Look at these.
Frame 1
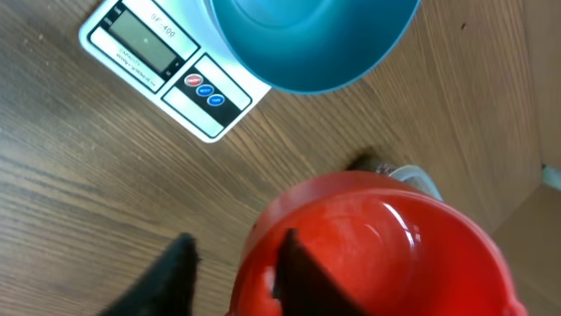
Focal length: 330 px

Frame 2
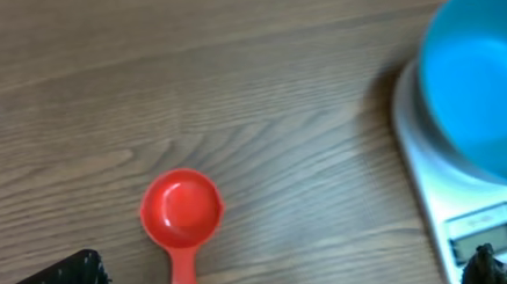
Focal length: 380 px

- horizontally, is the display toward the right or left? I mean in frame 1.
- Left.
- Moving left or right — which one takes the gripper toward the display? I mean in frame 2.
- Right.
